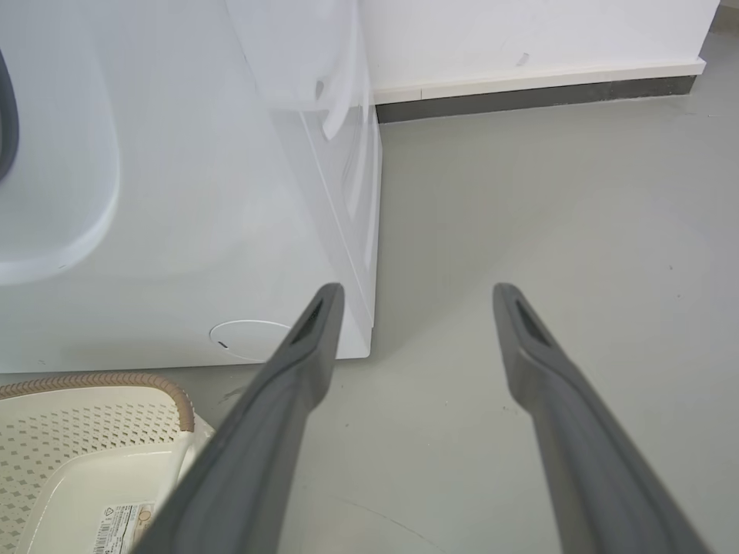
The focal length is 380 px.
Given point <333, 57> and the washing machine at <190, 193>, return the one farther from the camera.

That would be point <333, 57>.

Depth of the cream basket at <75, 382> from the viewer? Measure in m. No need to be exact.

It's 0.39 metres away.

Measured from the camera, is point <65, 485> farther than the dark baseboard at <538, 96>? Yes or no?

No

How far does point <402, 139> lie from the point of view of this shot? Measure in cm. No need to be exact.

It's roughly 81 centimetres from the lens.

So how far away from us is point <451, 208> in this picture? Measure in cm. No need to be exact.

65 centimetres, roughly.

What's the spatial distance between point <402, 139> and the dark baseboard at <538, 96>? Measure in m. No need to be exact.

Straight line: 0.31 metres.

